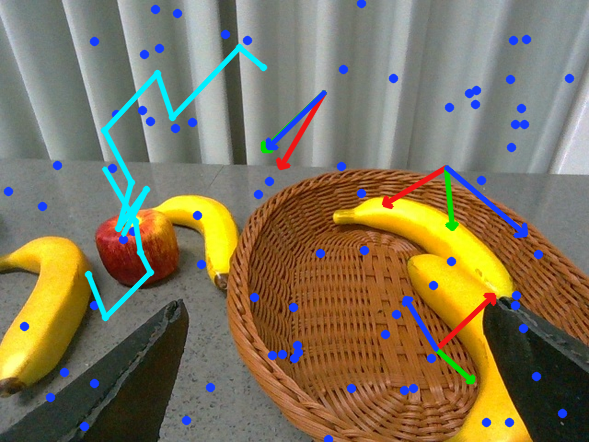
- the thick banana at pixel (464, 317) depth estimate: 26.4 cm.
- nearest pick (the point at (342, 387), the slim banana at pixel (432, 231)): The point at (342, 387).
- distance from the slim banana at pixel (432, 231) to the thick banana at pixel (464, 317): 11.4 cm.
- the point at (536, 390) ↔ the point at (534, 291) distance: 26.1 cm.
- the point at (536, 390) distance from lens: 7.8 cm.
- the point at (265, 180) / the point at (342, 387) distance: 38.8 cm.
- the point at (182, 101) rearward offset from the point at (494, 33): 11.0 cm.
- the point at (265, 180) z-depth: 58.0 cm.
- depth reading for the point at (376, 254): 37.9 cm.
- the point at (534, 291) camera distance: 29.6 cm.
